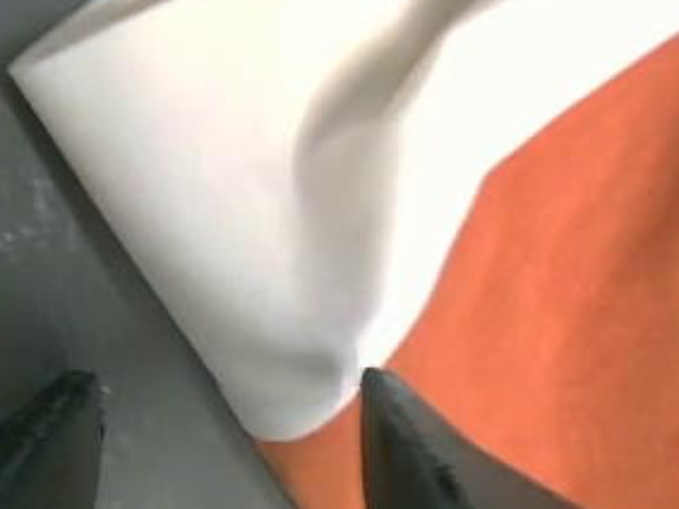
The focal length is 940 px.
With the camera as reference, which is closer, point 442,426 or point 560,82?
point 442,426

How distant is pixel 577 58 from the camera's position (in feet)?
0.583

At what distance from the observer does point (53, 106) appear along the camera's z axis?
0.436 feet

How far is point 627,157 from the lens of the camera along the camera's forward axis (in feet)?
0.675

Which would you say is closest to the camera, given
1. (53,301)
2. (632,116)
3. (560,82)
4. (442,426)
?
(442,426)

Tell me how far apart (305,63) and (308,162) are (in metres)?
0.017

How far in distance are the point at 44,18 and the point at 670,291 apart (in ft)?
0.486

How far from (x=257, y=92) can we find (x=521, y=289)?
0.269 feet

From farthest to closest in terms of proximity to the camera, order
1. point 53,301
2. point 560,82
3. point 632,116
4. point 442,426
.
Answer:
point 632,116, point 560,82, point 53,301, point 442,426

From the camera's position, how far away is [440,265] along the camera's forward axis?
0.174 meters

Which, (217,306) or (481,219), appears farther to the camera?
(481,219)

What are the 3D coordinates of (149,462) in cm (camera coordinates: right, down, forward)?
(-3.3, 3.6, 15.9)

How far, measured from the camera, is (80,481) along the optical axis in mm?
124

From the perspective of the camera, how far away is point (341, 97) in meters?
0.165

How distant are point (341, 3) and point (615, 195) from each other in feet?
0.260

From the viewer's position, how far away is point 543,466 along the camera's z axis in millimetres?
224

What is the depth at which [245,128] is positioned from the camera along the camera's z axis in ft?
0.502

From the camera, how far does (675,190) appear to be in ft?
0.692

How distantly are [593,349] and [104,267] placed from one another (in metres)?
0.120

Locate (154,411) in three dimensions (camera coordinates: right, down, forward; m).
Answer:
(-0.032, 0.027, 0.158)

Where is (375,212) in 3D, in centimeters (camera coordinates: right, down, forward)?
(0.6, -0.7, 16.3)

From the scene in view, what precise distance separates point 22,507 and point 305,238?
7.8 centimetres
